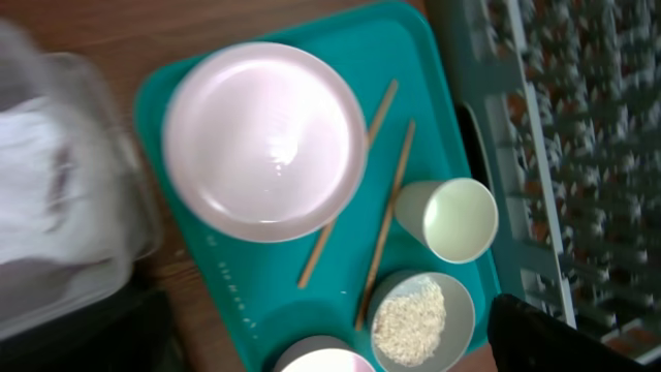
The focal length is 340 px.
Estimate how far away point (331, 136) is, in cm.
34.4
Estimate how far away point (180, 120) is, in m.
0.302
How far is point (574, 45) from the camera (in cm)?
39.3
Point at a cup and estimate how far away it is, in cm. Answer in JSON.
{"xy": [446, 210], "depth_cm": 30.5}
